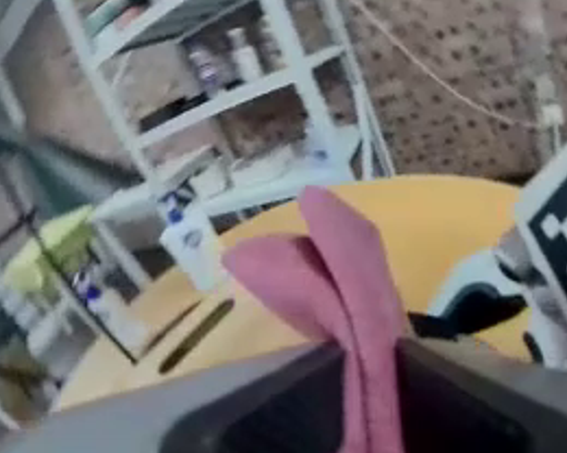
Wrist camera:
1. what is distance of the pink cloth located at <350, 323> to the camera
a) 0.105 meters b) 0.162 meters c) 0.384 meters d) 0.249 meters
a)
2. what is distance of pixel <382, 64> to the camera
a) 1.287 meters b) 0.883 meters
a)
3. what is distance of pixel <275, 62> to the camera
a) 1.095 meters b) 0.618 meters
a)
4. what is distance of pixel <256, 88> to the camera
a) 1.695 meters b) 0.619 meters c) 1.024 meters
c)
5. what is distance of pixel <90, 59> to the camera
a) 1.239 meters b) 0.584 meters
a)
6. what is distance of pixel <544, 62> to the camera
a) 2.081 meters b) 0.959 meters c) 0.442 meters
b)
